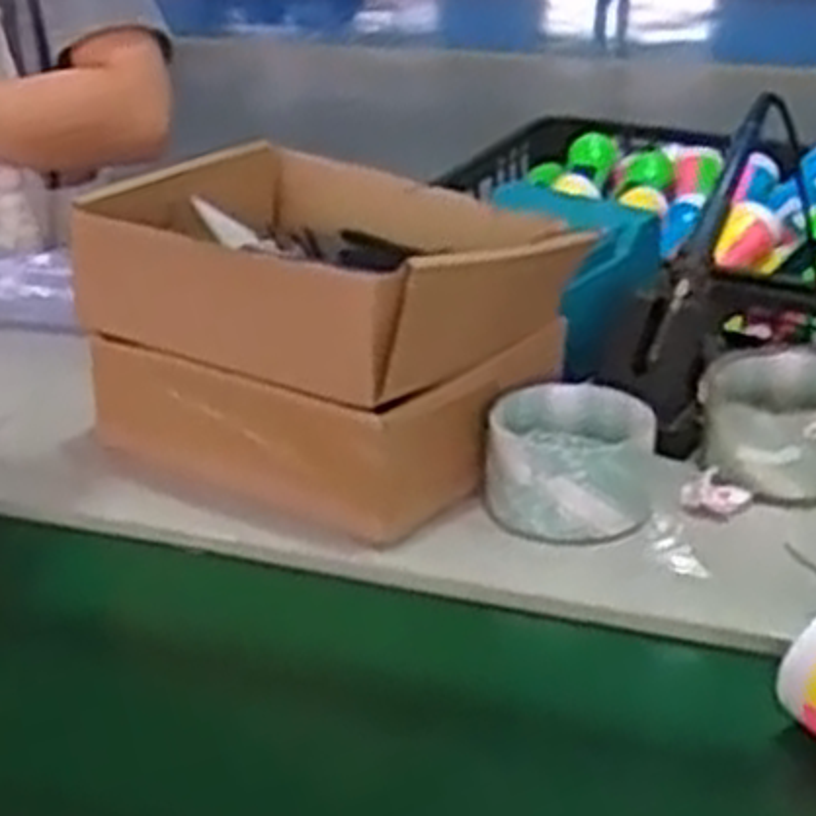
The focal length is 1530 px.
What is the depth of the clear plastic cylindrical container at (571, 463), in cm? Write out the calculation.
Edge pixels: (485, 459), (652, 459)
Physical size ~ 8.6 cm
Apparent size = 652 - 485 = 167 px
Distance = focal length * physical size / apparent size = 1530 * 8.6 / 167 = 78.8 cm
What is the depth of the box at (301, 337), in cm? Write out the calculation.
Edge pixels: (68, 238), (559, 375)
Physical size ~ 28.4 cm
Apparent size = sqrt((559 - 68)**2 + (375 - 238)**2) = 510 px
Distance = focal length * physical size / apparent size = 1530 * 28.4 / 510 = 85.2 cm
